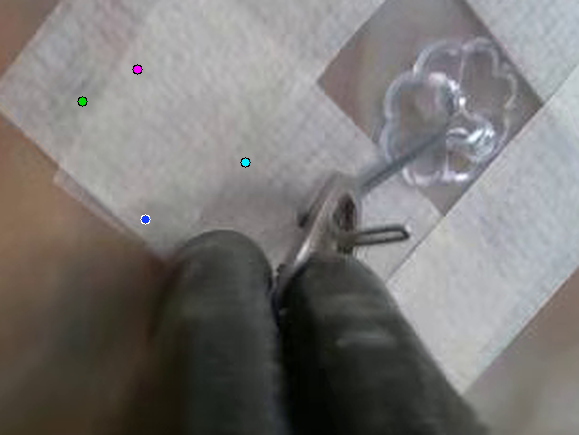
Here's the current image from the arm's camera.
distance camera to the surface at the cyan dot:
4.1 in
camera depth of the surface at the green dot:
3.6 in
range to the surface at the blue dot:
4.0 in
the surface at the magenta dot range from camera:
3.7 in
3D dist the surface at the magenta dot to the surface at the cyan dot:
0.8 in
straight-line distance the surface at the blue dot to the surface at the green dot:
0.7 in
